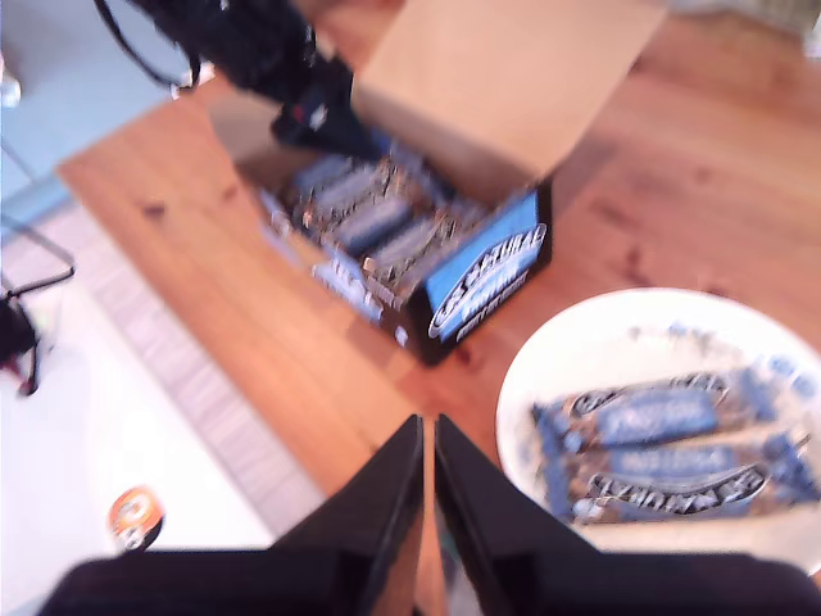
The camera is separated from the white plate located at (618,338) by 40.0 centimeters.
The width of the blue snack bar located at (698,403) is 3.8 centimeters.
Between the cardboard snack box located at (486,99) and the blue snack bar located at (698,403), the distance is 26.8 centimeters.
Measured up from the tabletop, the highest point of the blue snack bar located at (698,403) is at 3.2 centimeters.
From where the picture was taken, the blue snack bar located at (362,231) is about 48.5 centimeters away.
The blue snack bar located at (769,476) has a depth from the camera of 31.1 centimeters.
